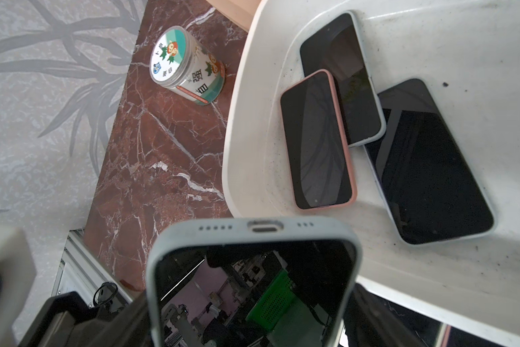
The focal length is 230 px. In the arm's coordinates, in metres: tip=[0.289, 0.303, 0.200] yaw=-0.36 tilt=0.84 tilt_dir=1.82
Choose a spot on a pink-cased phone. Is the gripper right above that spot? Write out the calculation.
Pink-cased phone: pixel (318, 141)
Where the gripper would land: (344, 241)
Offset right in the image ≈ -0.018 m
Offset up in the image ≈ 0.104 m
Image right, in the arm's axes = (cos(yaw), sin(yaw)) = (cos(-0.36), sin(-0.36)) = (0.936, -0.352)
Image up, in the arm's axes = (-sin(yaw), cos(yaw)) = (0.352, 0.936)
Move = offset right × image right + offset up × image up = -0.018 × (0.936, -0.352) + 0.104 × (0.352, 0.936) = (0.020, 0.104) m
New position = tip + move = (0.289, 0.303) + (0.020, 0.104) = (0.309, 0.407) m
Length of the move = √(0.020² + 0.104²) = 0.106 m
Lined up (within 0.02 m)? 0.106 ≥ 0.02, so no
